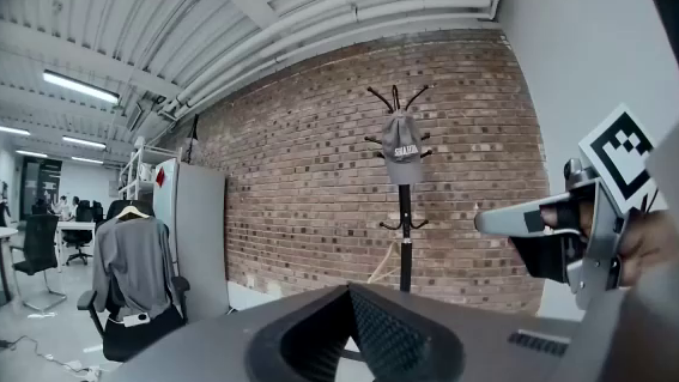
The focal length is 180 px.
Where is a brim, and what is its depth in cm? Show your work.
Pixel: (408, 173)
Edge pixels: (388, 171), (422, 171)
Apparent span = 422 - 388 = 34 px
Real span ~ 12.7 cm
Distance = focal length * real span / apparent span = 180 * 12.7 / 34 = 67.2 cm
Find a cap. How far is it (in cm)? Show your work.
Pixel: (400, 138)
Edge pixels: (400, 110), (403, 183)
Apparent span = sqrt((403 - 400)**2 + (183 - 110)**2) = 73 px
Real span ~ 27.1 cm
Distance = focal length * real span / apparent span = 180 * 27.1 / 73 = 66.8 cm
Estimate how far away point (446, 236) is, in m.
1.053
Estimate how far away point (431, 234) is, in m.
1.082
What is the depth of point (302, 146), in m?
1.445
